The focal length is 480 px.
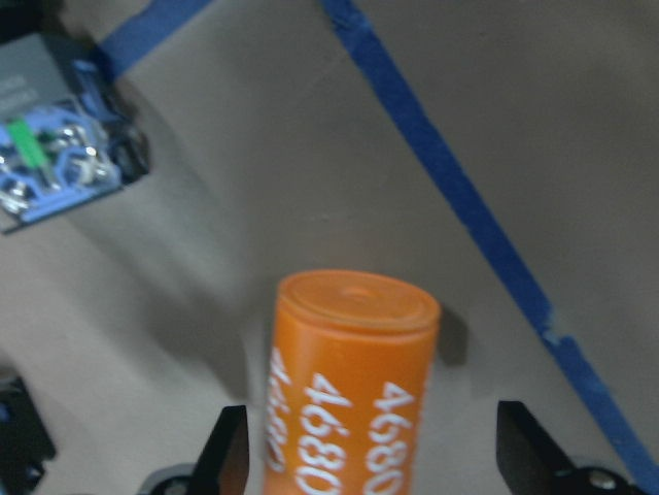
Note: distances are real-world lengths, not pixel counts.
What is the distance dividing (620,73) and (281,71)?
0.351 ft

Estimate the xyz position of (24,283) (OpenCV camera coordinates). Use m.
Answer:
(-0.098, 0.011, 0.152)

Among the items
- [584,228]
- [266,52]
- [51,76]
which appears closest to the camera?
[51,76]

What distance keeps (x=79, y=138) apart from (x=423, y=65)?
9.9 centimetres

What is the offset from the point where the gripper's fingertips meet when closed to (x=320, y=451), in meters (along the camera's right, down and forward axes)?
(-0.015, -0.005, -0.035)

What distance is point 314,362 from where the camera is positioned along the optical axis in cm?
12.2

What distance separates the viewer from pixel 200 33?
138 millimetres

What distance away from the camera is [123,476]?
0.172m

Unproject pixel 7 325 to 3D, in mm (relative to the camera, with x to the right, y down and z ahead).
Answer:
(-106, 25, 155)

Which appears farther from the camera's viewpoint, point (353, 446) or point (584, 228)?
point (584, 228)

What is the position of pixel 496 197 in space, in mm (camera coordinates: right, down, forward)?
(54, -17, 158)

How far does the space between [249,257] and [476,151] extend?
0.081 meters

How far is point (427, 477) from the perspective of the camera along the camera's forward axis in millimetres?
182

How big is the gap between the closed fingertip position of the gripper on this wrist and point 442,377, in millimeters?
32

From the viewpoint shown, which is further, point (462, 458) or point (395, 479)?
point (462, 458)

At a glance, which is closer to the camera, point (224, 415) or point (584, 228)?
point (224, 415)

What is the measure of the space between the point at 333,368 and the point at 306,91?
0.082 metres

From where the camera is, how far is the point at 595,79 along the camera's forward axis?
0.495 ft

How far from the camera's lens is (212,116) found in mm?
144

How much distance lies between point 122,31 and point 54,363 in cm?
10.8

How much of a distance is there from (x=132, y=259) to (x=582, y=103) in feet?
0.499

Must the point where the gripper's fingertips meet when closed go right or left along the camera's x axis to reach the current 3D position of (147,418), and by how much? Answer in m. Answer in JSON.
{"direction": "left", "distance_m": 0.077}

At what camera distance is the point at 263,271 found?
0.157m

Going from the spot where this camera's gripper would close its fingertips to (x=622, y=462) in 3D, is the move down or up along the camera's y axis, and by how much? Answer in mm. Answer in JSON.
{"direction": "down", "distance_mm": 27}

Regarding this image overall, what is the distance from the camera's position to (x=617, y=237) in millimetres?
165

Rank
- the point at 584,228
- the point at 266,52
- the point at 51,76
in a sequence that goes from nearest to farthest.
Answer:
the point at 51,76, the point at 266,52, the point at 584,228

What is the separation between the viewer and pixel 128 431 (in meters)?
0.168
